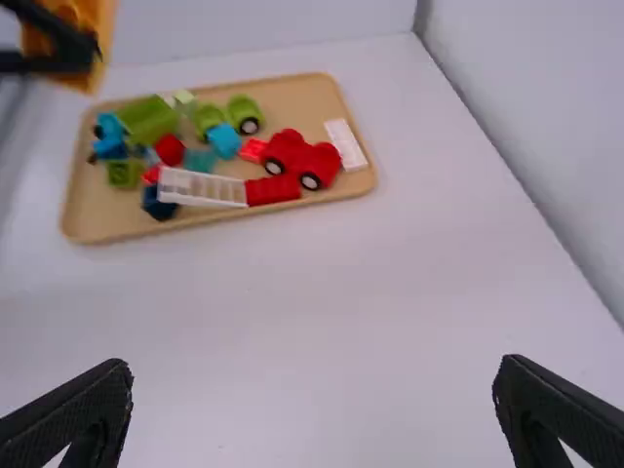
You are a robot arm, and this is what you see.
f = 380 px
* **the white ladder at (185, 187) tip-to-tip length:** 9.7 cm
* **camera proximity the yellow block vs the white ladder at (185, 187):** the yellow block
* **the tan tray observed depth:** 45.5 cm
